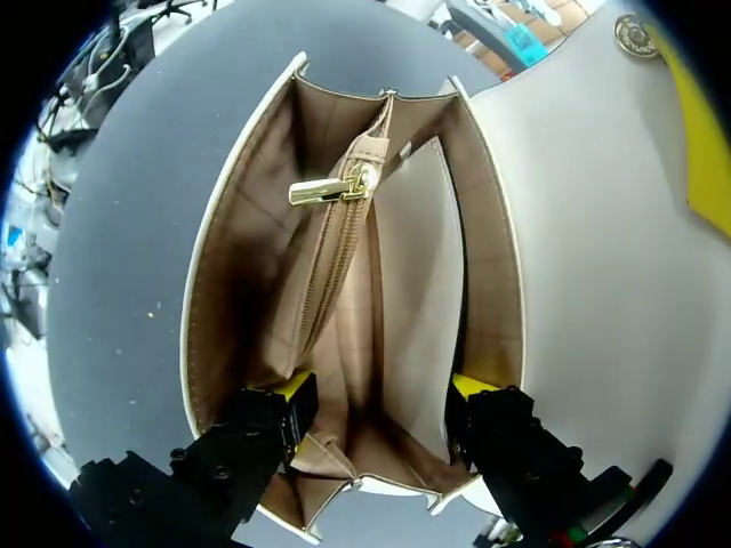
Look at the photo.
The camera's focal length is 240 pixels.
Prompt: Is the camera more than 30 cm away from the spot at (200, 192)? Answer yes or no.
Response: no

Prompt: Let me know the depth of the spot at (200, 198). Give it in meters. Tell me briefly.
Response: Seen from the camera, the spot at (200, 198) lies at a depth of 0.132 m.

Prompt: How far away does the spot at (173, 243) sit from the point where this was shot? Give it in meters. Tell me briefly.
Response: The spot at (173, 243) has a depth from the camera of 0.122 m.

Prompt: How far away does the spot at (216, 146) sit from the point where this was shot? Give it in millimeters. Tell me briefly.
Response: The estimated depth of the spot at (216, 146) from the camera is 135 mm.

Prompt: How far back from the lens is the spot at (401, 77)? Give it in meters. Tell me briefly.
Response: The camera sees the spot at (401, 77) at a depth of 0.224 m.

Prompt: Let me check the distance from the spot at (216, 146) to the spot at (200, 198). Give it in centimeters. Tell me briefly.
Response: Going straight from the spot at (216, 146) to the spot at (200, 198) covers 4.5 cm.

